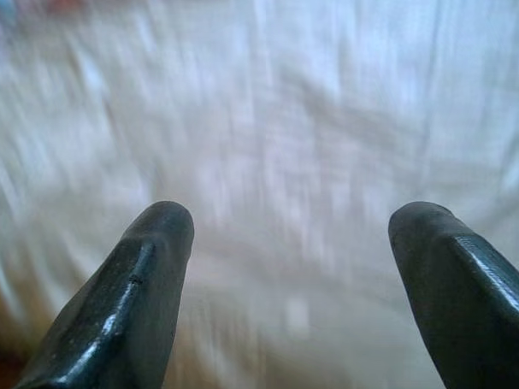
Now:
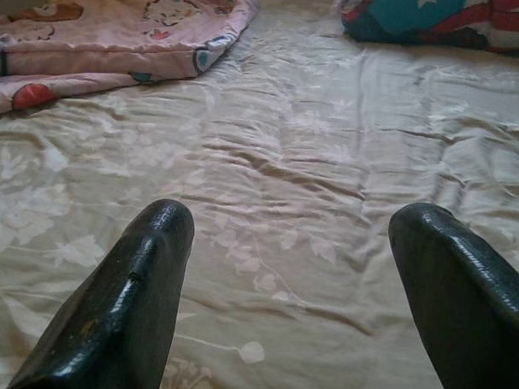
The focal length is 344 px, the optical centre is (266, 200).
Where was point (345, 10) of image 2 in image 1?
out of view
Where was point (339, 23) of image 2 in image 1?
out of view
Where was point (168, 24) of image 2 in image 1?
out of view
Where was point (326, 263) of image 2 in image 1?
[377, 238]
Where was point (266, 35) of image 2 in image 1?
out of view
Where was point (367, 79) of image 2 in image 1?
out of view
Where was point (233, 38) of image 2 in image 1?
out of view
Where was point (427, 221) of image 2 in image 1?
on the gripper
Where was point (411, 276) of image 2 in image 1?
on the gripper
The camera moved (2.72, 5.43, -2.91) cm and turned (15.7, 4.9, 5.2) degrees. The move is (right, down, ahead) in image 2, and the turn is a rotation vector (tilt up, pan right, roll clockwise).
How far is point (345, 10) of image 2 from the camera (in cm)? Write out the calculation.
Same point in image 1: out of view, so can't triangulate
Depth ≈ 91.8 cm
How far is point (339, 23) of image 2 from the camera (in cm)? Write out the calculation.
Same point in image 1: out of view, so can't triangulate
Depth ≈ 103.9 cm
